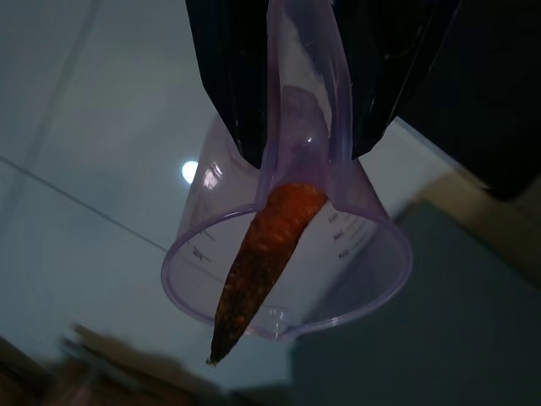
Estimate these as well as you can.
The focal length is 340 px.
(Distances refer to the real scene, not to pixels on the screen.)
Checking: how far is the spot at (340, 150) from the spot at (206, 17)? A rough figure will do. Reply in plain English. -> Just about 4 cm.
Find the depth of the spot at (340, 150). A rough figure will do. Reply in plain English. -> It's about 8 cm away.
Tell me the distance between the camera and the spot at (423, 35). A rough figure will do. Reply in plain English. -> About 6 cm.
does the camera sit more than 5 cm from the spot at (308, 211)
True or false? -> true
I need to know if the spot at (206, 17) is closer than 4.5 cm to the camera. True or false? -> false
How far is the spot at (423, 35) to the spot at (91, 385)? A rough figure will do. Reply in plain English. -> About 73 cm.
